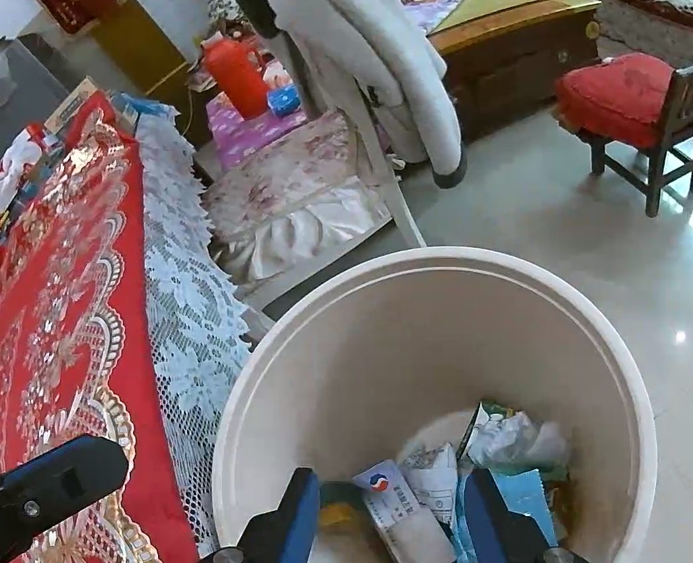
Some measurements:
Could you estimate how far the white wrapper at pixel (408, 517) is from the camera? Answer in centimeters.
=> Approximately 31.9 cm.
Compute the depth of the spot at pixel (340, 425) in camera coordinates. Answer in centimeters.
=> I'd estimate 34.1 cm.
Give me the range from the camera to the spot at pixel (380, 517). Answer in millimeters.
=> Around 330 mm.
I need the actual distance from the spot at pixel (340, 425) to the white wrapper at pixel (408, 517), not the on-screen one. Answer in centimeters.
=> About 10.6 cm apart.
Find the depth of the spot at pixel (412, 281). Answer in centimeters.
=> About 27.3 cm from the camera.
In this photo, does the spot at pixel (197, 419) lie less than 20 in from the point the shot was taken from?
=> Yes.
